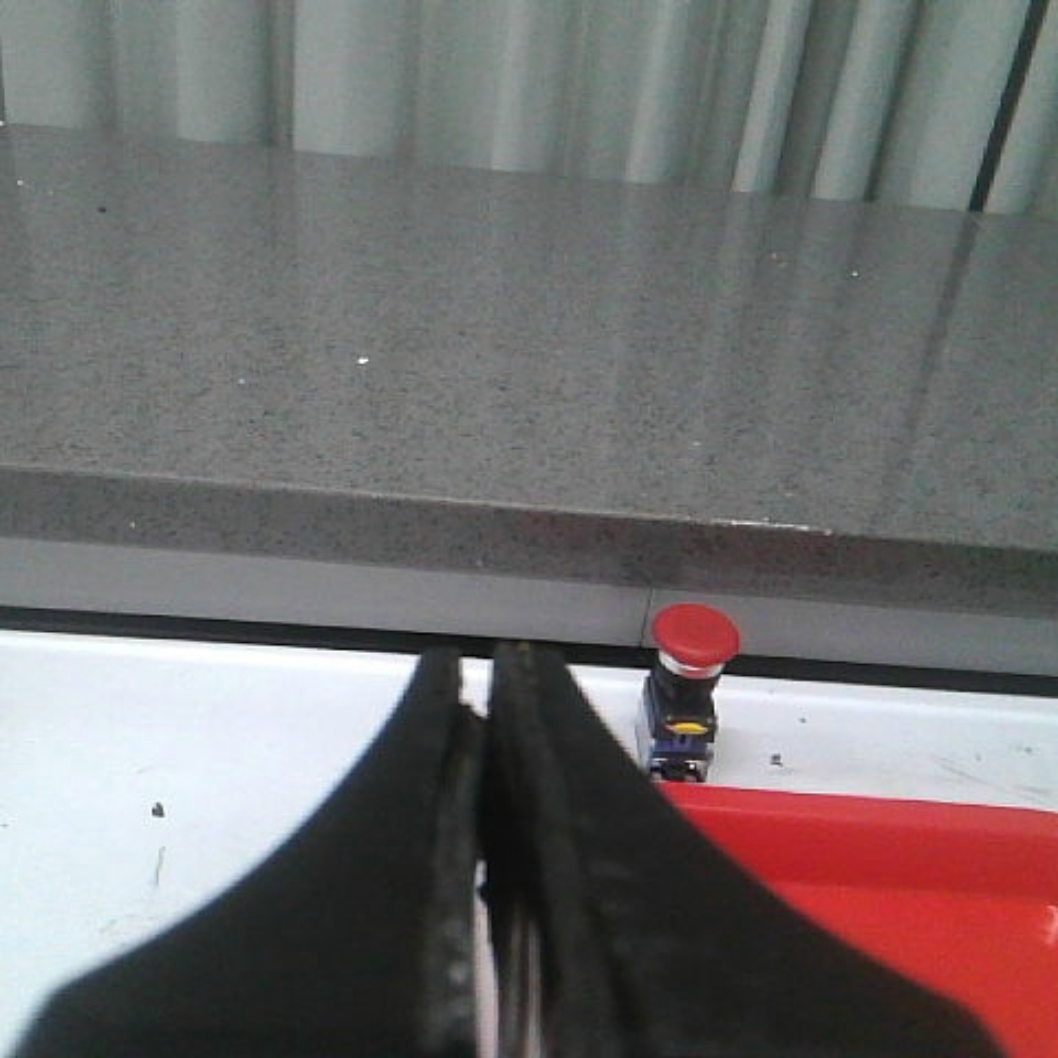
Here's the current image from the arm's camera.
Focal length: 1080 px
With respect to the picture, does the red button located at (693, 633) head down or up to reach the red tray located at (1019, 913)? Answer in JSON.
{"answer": "down"}

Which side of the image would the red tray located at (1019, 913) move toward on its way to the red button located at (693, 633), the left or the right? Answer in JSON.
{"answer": "left"}

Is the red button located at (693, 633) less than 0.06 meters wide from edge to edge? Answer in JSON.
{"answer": true}

